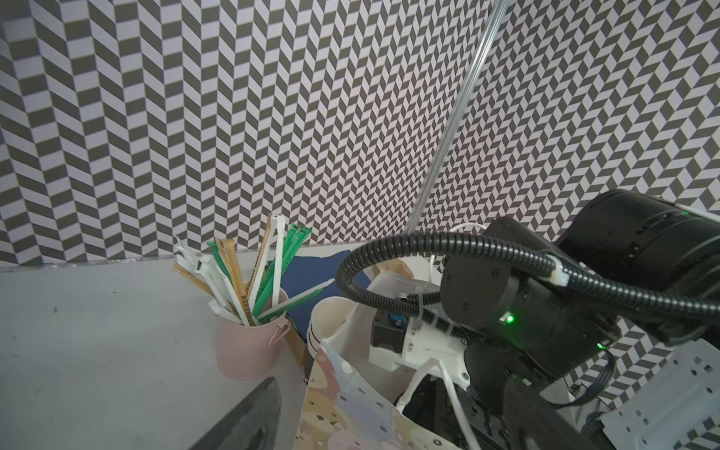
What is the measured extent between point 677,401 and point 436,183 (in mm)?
828

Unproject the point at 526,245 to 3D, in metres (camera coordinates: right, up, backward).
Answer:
(0.079, -0.002, -0.137)

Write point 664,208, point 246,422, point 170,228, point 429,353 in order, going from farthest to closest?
point 170,228, point 429,353, point 664,208, point 246,422

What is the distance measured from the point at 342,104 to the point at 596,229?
607 millimetres

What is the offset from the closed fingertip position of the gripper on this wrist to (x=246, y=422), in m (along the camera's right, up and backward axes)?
(-0.037, 0.004, 0.026)

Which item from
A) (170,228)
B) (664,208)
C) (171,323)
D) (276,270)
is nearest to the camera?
(664,208)

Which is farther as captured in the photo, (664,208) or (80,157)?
(80,157)

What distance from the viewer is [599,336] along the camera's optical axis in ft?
0.528

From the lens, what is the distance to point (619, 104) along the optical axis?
1.977ft

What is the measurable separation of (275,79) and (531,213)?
0.751m

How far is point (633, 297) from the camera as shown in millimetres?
128

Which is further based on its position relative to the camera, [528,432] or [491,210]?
[491,210]

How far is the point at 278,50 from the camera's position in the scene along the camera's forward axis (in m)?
0.496

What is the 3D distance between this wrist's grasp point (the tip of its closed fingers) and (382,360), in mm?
142

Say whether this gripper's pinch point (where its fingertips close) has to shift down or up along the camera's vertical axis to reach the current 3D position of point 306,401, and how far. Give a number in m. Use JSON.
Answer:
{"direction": "down", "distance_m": 0.069}

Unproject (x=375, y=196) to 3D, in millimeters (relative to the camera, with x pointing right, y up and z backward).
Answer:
(-16, 145, -875)

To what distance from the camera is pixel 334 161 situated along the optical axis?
702 millimetres

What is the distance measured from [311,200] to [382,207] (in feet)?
0.954

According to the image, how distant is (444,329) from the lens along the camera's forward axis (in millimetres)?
219

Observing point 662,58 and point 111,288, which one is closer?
point 111,288

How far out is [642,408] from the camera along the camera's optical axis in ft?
1.079

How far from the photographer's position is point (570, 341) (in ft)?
0.550

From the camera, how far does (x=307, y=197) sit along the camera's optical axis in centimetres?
70.6

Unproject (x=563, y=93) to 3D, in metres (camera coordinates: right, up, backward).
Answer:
(0.493, 0.377, -0.682)

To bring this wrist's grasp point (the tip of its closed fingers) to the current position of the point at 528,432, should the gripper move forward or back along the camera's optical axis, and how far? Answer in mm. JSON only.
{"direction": "back", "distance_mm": 19}

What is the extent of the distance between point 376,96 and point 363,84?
5.2cm

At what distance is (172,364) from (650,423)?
65.7 cm
